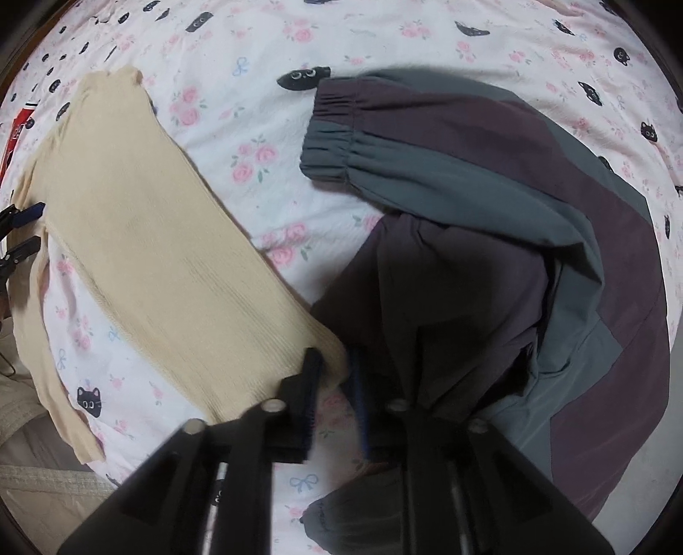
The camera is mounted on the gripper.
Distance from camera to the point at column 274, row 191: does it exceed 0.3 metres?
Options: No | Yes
No
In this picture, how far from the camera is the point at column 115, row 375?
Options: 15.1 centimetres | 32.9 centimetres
15.1 centimetres
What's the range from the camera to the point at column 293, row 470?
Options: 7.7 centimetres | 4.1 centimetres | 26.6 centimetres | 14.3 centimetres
14.3 centimetres
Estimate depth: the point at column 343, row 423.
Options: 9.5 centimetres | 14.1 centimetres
14.1 centimetres
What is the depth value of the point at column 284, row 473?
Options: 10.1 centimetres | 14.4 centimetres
14.4 centimetres
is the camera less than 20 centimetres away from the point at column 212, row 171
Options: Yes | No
Yes
